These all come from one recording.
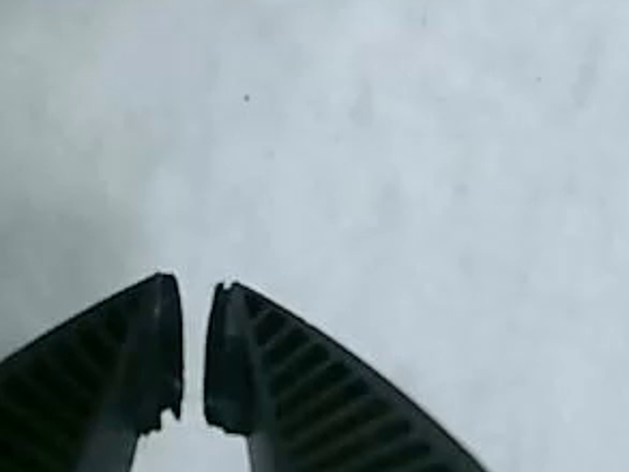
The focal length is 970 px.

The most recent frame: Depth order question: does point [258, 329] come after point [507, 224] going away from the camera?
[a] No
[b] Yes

[a]

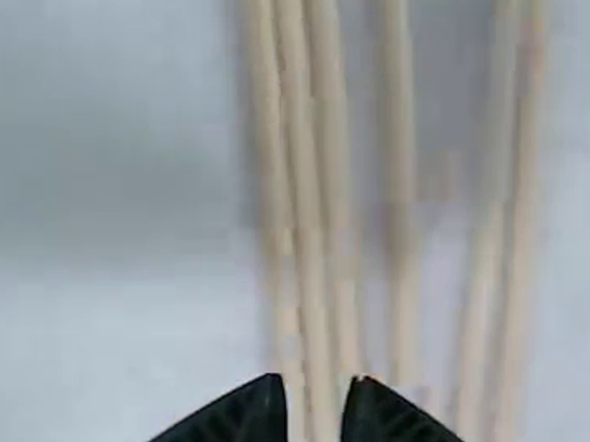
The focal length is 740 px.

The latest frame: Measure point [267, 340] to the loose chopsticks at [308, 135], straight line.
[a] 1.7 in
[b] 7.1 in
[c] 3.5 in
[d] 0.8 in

[a]

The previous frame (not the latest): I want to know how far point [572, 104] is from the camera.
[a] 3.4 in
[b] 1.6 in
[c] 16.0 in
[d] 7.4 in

[d]

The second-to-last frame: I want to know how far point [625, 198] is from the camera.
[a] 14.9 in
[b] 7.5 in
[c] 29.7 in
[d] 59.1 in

[b]

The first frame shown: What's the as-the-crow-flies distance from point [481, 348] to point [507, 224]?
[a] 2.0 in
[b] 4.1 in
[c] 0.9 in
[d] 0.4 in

[c]

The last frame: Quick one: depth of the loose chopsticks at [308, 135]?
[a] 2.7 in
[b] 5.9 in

[b]

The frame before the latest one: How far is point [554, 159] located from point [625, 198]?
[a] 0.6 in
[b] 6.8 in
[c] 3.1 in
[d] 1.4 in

[a]

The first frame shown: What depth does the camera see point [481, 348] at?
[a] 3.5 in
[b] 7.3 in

[b]

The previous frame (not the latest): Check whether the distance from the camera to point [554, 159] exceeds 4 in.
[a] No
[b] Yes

[b]

